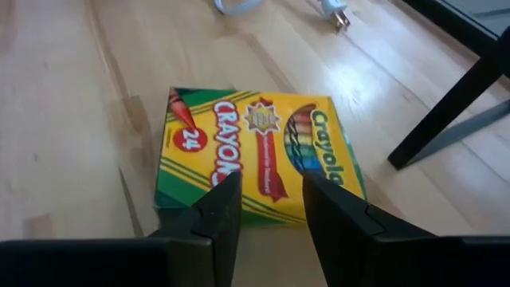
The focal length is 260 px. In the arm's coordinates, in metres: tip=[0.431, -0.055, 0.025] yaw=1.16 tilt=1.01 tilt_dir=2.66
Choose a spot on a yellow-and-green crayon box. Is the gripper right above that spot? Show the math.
Yellow-and-green crayon box: pixel (268, 135)
Going straight down, the gripper lands at: (275, 194)
Error right in the image ≈ -0.003 m
Error up in the image ≈ 0.031 m
Image right, in the arm's axes = (cos(yaw), sin(yaw)) = (cos(1.16), sin(1.16)) = (0.399, 0.917)
Image up, in the arm's axes = (-sin(yaw), cos(yaw)) = (-0.917, 0.399)
Move = error right · image right + error up · image up = -0.003 · (0.399, 0.917) + 0.031 · (-0.917, 0.399) = (-0.030, 0.010) m
New position = tip + move = (0.431, -0.055) + (-0.030, 0.010) = (0.401, -0.045) m
Distance to move = √((-0.030)² + 0.010²) = 0.032 m
Lined up (within 0.02 m)? 0.032 ≥ 0.02, so no
